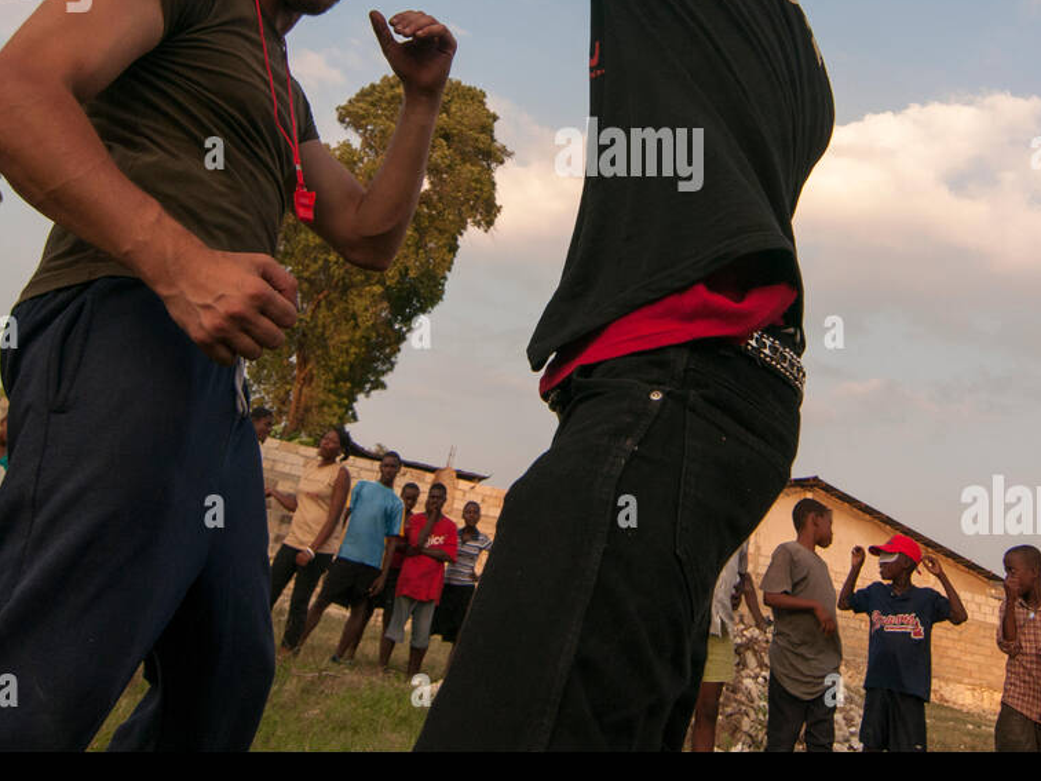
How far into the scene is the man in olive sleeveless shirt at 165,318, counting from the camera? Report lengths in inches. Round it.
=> About 57 inches from the camera.
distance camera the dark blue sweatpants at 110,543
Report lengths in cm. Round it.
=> About 134 centimetres.
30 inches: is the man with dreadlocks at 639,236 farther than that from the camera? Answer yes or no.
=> Yes.
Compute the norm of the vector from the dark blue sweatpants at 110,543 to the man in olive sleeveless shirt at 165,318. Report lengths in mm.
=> I'd say 268 millimetres.
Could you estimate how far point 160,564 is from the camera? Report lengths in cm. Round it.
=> Roughly 139 centimetres from the viewpoint.
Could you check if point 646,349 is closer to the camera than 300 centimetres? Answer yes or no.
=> Yes.
